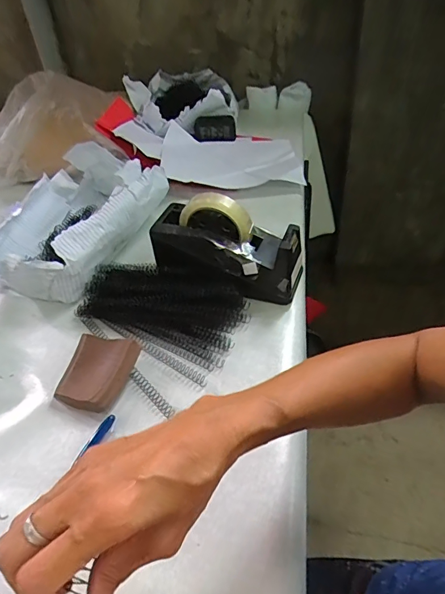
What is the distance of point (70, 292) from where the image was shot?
1.986 feet

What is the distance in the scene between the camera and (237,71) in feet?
3.65

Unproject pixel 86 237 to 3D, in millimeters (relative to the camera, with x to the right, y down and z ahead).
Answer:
(-195, -86, 607)

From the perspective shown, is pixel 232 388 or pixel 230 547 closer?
pixel 230 547

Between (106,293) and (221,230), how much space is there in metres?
0.18

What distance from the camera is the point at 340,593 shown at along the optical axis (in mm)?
493

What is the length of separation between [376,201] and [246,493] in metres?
1.11

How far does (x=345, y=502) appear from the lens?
1.19 metres

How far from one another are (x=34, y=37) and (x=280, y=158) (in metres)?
0.76

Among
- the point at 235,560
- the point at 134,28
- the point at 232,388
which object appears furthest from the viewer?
the point at 134,28

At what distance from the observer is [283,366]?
0.51 meters

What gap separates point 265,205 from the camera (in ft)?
2.65

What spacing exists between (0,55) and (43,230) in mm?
759

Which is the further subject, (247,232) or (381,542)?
(381,542)

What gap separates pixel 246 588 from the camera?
353mm

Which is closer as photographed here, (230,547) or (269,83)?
(230,547)

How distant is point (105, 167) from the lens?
76.7 cm

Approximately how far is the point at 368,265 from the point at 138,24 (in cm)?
100.4

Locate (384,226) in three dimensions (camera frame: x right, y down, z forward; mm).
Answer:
(522, -228, 1364)

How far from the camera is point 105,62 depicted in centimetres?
115.1

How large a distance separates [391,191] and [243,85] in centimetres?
53.2

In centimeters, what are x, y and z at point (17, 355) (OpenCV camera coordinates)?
(-27.0, 7.7, 55.8)

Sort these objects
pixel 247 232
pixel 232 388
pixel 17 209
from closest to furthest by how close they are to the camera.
pixel 232 388
pixel 247 232
pixel 17 209
